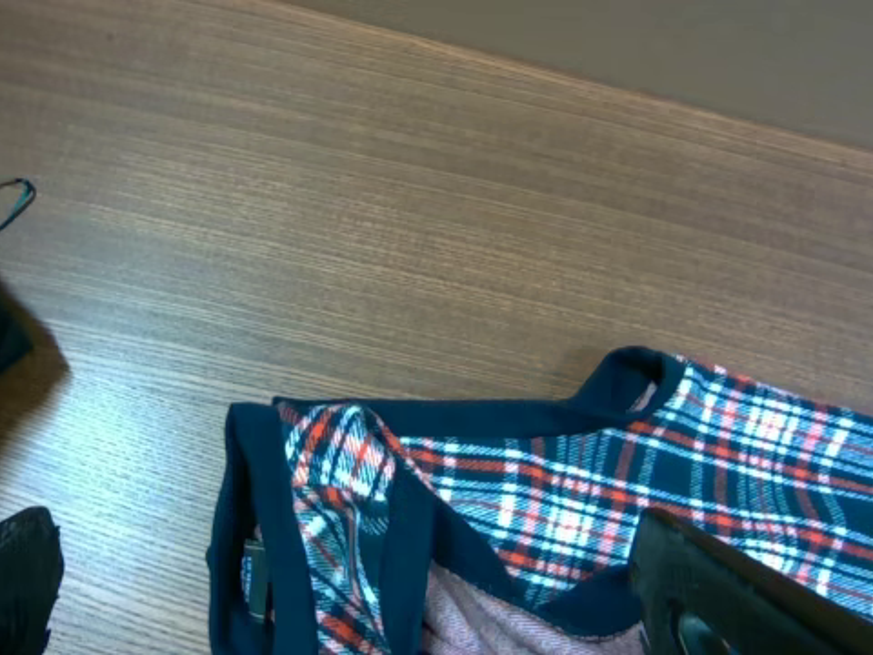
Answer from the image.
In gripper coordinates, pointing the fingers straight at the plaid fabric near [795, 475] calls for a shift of 22 centimetres right and 12 centimetres down.
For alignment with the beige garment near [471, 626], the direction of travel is right.
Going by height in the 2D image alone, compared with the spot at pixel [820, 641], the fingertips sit higher.
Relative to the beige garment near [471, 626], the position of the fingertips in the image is higher.
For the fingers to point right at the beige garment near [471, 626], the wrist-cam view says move down.
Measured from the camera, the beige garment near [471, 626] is 24 centimetres away.
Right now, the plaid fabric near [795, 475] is 29 centimetres from the gripper tips.
